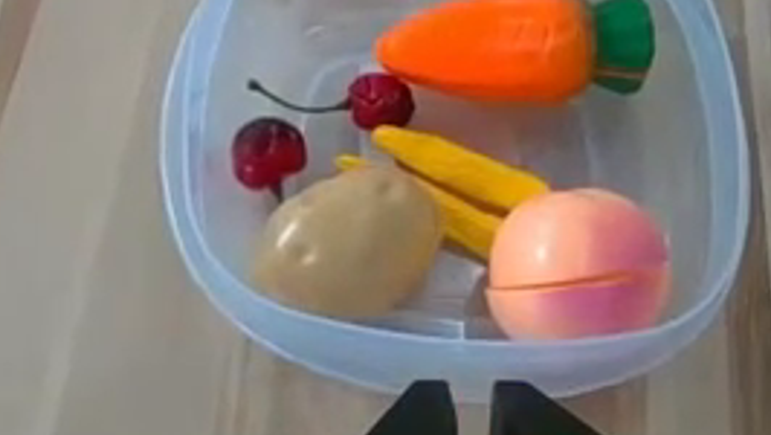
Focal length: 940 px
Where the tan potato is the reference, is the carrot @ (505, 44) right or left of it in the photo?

right

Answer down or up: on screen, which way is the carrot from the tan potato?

up

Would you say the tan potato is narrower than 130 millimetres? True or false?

true

